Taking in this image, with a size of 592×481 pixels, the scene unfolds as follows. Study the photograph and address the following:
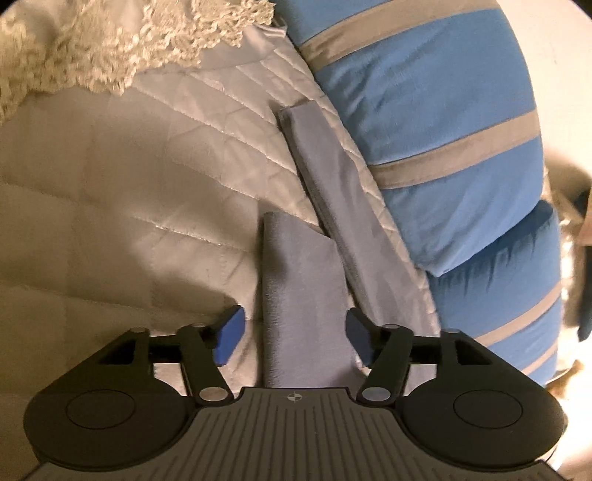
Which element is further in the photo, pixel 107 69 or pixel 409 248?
pixel 409 248

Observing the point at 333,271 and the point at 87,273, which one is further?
the point at 333,271

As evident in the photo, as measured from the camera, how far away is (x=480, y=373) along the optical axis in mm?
58

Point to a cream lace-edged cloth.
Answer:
[110, 48]

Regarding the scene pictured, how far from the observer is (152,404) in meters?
0.050

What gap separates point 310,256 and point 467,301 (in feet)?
1.277

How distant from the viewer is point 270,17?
0.789 feet

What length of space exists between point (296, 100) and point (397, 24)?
16.6 centimetres

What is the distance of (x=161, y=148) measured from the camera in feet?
0.457

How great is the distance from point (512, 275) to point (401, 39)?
0.433m

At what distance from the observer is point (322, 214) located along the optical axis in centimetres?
25.1

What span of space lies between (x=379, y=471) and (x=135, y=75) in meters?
0.211

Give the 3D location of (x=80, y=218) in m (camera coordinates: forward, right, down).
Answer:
(0.096, -0.096, -0.014)

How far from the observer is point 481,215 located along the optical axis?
354 millimetres

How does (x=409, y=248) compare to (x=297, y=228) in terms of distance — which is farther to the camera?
(x=409, y=248)

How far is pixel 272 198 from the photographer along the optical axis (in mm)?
208

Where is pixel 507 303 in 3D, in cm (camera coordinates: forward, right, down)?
(40.9, 41.5, 10.5)

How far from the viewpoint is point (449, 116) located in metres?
0.286
